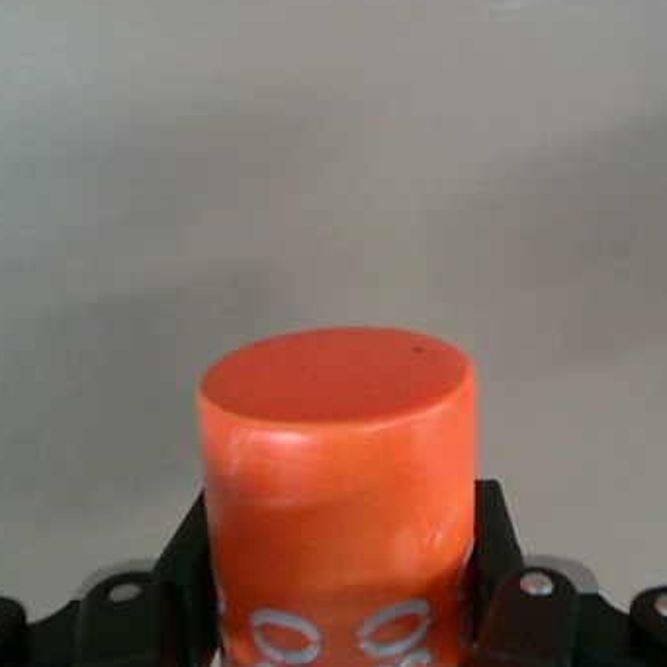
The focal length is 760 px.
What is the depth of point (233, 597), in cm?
11.8
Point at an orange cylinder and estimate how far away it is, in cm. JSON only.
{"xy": [337, 431], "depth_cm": 10.7}
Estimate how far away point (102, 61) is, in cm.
24.7
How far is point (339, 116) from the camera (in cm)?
25.8
